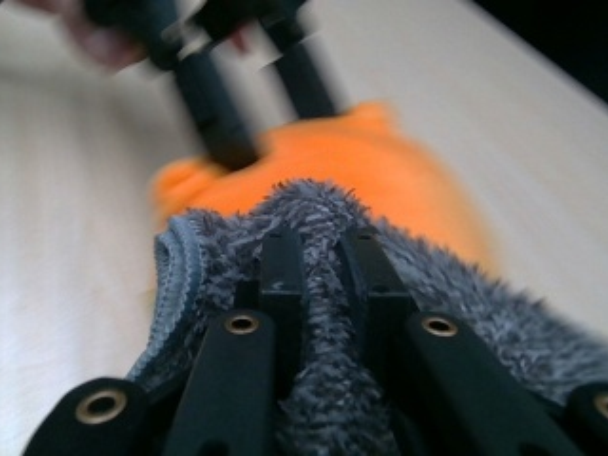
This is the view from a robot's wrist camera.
Along the camera's viewing axis, the toy located at column 348, row 166 is 12.8 cm out.
From where the picture was taken, the spot at pixel column 31, row 297 is about 17.9 cm away.
The depth at the spot at pixel column 504, row 325 is 8.7 cm.
Of the spot at pixel column 413, row 208 and the spot at pixel column 265, row 88, the camera is closer to the spot at pixel column 413, row 208.
